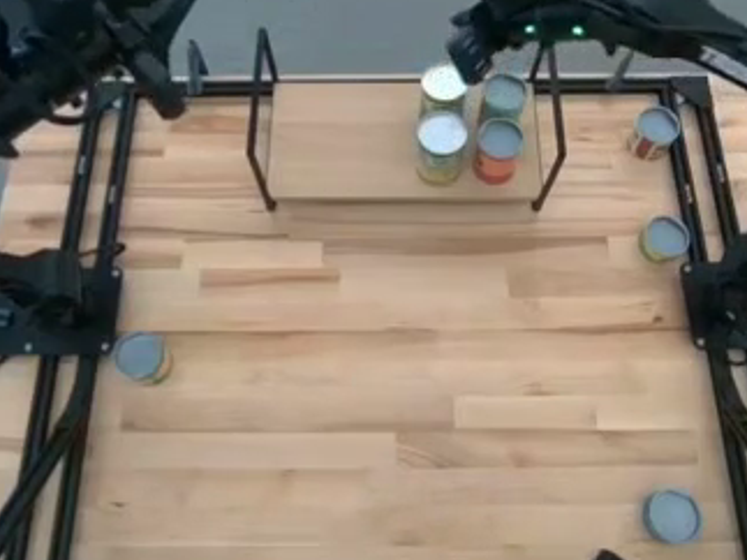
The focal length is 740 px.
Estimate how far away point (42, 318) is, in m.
0.912
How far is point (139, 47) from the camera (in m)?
0.563
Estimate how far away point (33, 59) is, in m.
0.563
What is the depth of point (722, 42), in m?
0.661
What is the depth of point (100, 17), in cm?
59.2
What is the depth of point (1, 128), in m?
0.564
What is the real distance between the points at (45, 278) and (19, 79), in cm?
40.2
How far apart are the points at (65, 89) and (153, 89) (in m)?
0.082
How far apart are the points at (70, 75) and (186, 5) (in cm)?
11.2
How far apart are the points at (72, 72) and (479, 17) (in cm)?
43.1
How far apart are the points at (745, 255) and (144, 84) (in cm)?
71.7
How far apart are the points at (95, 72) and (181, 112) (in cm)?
7.5
